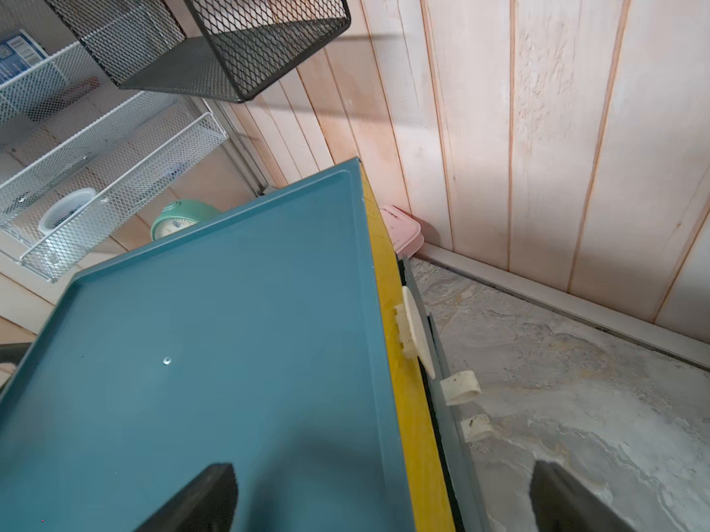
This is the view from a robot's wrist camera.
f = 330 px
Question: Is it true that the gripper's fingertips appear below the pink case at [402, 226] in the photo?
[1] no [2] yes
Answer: 2

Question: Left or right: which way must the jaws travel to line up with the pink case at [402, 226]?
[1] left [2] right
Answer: 2

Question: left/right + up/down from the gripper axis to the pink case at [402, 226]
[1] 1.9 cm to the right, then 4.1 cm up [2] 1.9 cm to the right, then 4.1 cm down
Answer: 2

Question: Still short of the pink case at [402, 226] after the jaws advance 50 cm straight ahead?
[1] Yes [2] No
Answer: 2

